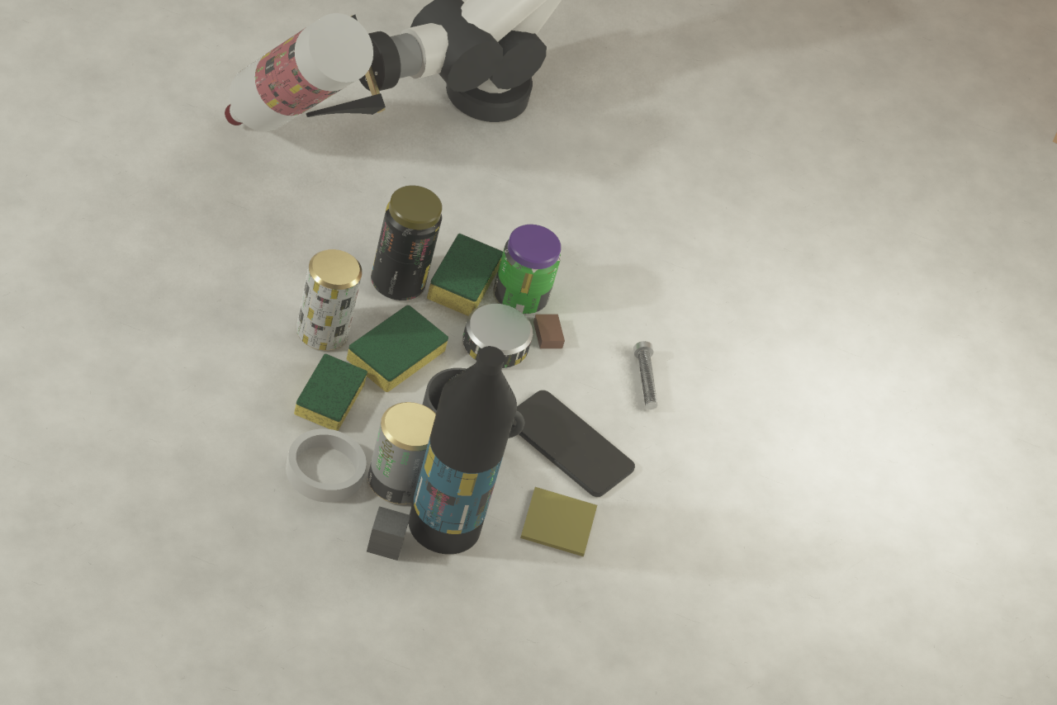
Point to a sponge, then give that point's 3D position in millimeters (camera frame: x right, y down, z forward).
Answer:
(330, 392), at (-241, 49, 3750)

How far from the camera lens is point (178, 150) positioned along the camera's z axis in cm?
400.4

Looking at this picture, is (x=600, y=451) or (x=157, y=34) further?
(x=157, y=34)

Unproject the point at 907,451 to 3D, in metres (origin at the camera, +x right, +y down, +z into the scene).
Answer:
(0.479, 0.125, 3.903)

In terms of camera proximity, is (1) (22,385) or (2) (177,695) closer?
(2) (177,695)

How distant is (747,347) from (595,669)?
1.878 feet

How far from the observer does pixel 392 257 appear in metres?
3.845

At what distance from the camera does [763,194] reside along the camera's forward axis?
415.9cm

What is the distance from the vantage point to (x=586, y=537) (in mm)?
3703

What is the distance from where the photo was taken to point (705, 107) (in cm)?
425.0

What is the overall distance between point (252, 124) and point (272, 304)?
24.7 cm

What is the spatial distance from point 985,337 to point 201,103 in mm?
1078

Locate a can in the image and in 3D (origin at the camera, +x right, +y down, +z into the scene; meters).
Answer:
(498, 332), at (-0.038, -0.025, 3.855)

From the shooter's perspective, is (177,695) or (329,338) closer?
(177,695)

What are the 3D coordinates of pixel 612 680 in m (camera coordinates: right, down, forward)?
(0.097, 0.381, 3.579)

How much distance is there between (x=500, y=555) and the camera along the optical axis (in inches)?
144.42

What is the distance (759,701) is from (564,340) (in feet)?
1.843

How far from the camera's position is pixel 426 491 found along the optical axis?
3.595m

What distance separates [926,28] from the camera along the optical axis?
4449 mm
